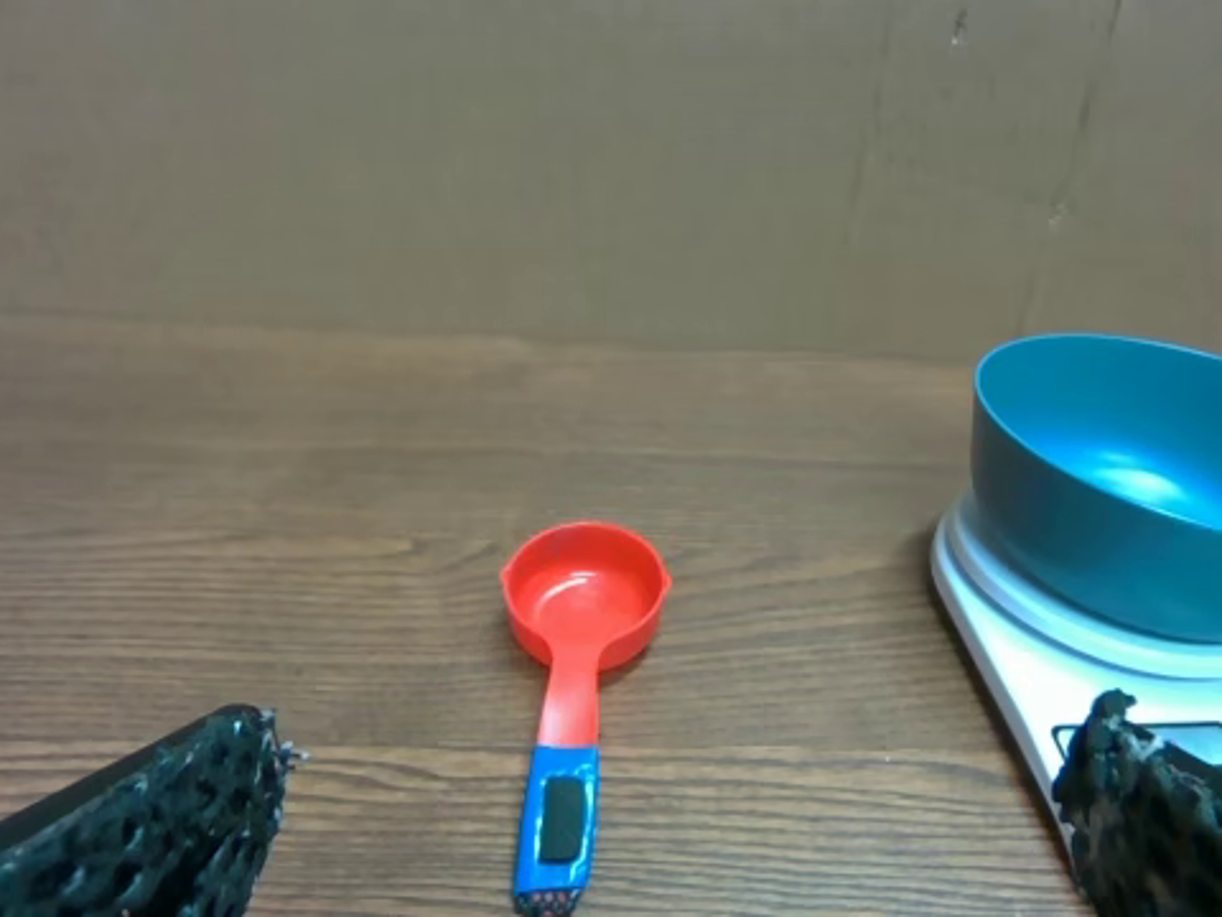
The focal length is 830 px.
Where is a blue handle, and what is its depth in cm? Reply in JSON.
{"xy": [561, 798], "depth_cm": 26.0}
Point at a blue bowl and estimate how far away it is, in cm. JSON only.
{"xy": [1200, 497], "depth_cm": 38.8}
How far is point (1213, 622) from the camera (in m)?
0.291
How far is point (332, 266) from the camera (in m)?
0.577
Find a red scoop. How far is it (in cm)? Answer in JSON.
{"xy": [584, 576], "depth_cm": 35.9}
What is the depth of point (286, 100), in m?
0.520
